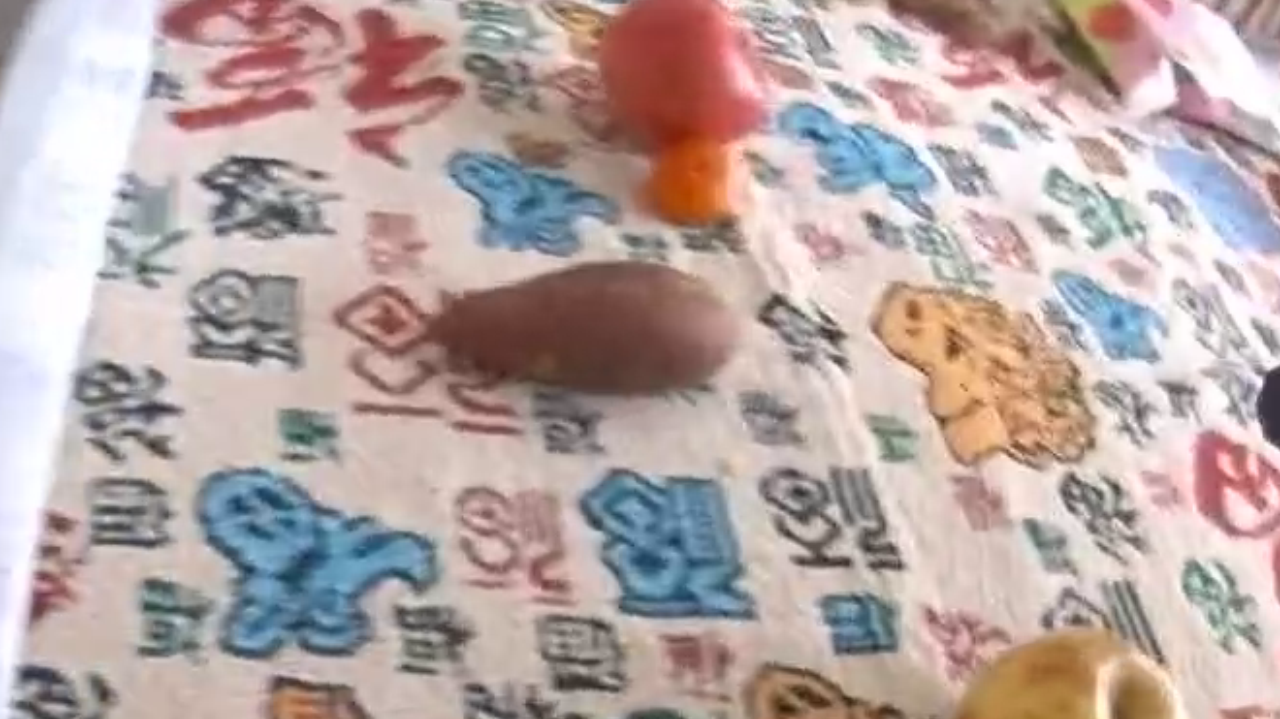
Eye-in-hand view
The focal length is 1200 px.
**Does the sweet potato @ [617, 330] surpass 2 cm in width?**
Yes

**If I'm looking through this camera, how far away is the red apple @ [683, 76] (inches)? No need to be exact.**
Approximately 16 in

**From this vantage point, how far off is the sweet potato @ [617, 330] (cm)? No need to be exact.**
Approximately 34 cm

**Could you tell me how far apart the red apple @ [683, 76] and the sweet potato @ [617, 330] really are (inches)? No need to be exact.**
Approximately 5 in

